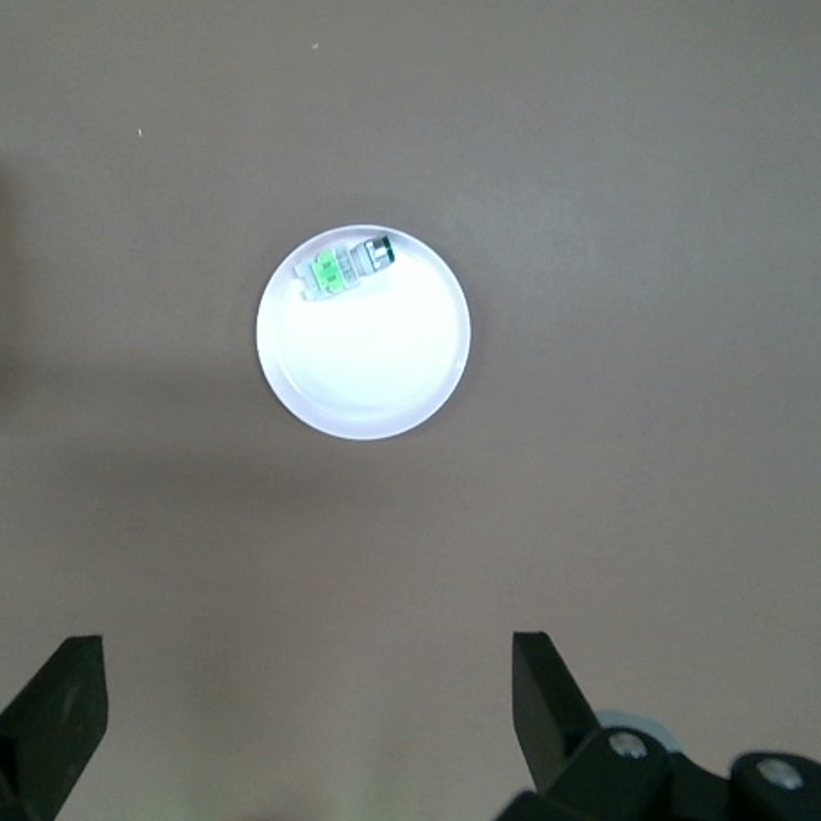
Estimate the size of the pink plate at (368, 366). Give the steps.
Physical size ≈ 18.6 cm
Edge pixels: (364, 225), (364, 439)
Apparent size = 439 - 225 = 214 px
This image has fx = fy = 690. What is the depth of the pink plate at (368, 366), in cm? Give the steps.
Depth = focal length × physical size / apparent size = 690 × 18.6 / 214 = 60.0 cm
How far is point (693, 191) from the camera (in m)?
0.585
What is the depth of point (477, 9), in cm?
57.1
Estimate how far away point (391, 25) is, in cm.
57.6
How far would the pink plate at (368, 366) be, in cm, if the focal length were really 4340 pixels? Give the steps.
Depth = focal length × physical size / apparent size = 4340 × 18.6 / 214 = 377.2 cm
